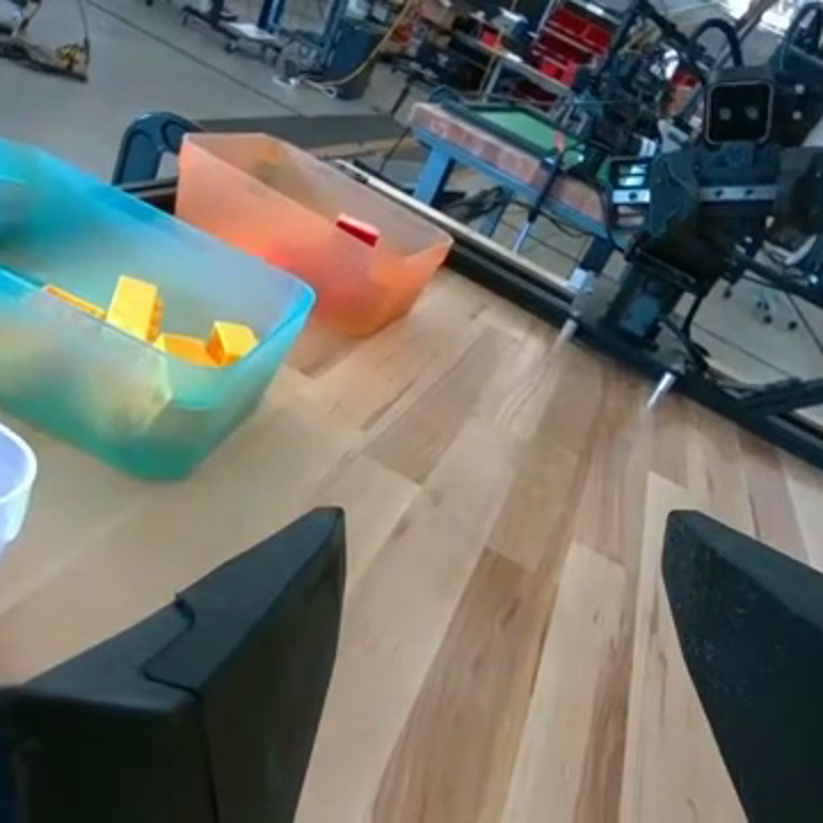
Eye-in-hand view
Relative to the fingertips, the closer of the orange bin seen at 266,195 and the yellow block seen at 133,296 is the yellow block.
